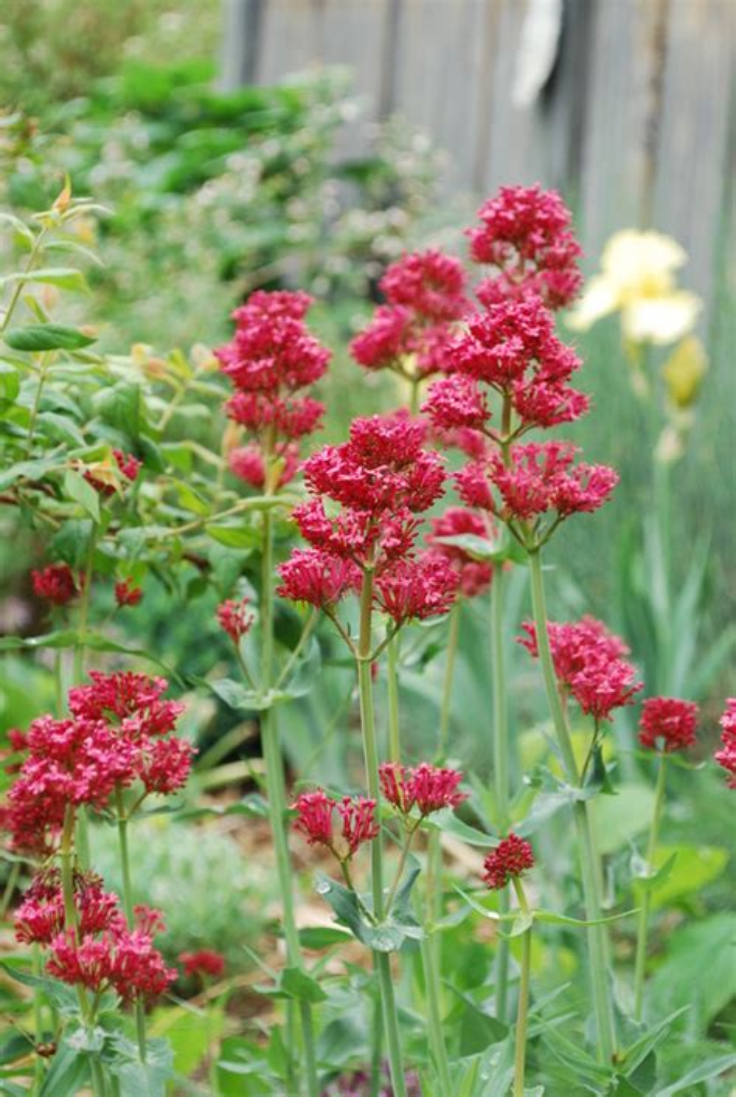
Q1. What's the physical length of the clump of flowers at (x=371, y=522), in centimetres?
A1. ~8.5 centimetres.

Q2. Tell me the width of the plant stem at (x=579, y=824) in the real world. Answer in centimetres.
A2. ~0.7 centimetres.

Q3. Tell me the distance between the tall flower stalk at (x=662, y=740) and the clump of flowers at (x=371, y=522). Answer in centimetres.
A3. ~31.4 centimetres.

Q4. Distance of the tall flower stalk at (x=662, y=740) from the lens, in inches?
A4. ~50.1 inches.

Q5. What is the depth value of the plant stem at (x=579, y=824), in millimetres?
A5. ~1162 millimetres.

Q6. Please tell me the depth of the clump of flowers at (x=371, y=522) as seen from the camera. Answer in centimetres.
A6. ~102.8 centimetres.

